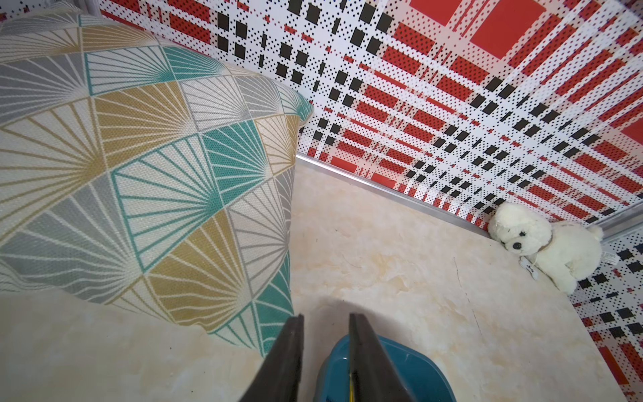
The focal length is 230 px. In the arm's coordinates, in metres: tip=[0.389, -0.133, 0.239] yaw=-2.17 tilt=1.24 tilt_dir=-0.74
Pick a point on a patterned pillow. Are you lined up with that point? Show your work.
Patterned pillow: pixel (148, 138)
Spot straight below the gripper: (247, 385)
Error right in the picture ≈ -0.134 m
Error up in the picture ≈ 0.135 m
Picture right, in the arm's axes = (cos(yaw), sin(yaw)) = (cos(-2.17), sin(-2.17)) = (-0.564, -0.826)
Picture up, in the arm's axes = (-sin(yaw), cos(yaw)) = (0.826, -0.564)
Move = error right × picture right + error up × picture up = -0.134 × (-0.564, -0.826) + 0.135 × (0.826, -0.564) = (0.187, 0.035) m
New position = tip + move = (0.389, -0.133) + (0.187, 0.035) = (0.576, -0.098) m
Length of the move = √(0.187² + 0.035²) = 0.190 m
Lined up (within 0.02 m)? 0.190 ≥ 0.02, so no
